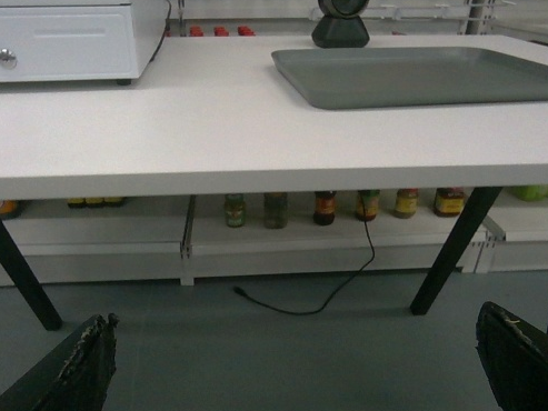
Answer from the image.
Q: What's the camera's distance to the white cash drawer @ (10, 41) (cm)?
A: Maybe 53.6 cm.
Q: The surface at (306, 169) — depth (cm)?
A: Its depth is about 37.3 cm.
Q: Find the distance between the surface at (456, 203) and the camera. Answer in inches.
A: The camera is 59.6 in from the surface at (456, 203).
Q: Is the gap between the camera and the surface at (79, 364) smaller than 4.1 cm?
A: No.
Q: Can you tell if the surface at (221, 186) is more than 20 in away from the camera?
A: No.
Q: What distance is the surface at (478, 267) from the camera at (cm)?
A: I'd say 156.6 cm.
